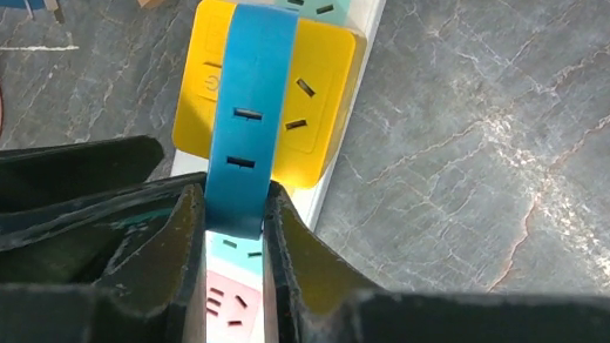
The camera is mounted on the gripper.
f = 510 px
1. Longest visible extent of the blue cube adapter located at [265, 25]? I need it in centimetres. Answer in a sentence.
It measures roughly 5.9 centimetres.
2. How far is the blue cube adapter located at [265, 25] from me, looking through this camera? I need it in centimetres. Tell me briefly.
About 12.3 centimetres from the camera.
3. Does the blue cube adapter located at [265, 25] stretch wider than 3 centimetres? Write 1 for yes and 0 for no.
0
